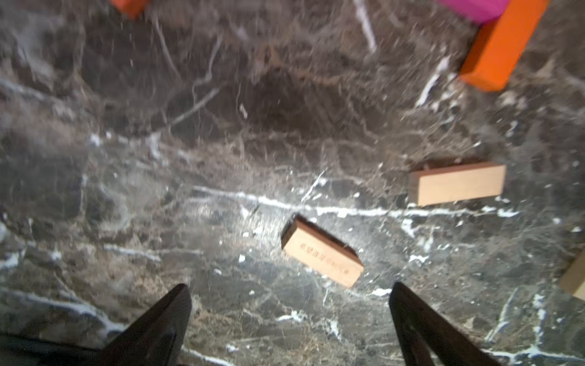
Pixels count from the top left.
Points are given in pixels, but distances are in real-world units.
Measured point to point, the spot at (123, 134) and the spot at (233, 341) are 210 mm apart.
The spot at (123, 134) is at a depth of 158 mm.
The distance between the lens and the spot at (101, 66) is 146 mm.
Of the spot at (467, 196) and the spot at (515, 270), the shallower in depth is the spot at (467, 196).
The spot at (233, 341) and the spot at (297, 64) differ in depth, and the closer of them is the spot at (297, 64).
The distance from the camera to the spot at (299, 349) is 221 mm.
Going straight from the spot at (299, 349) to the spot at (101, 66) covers 297 mm.
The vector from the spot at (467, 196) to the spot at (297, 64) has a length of 177 mm.
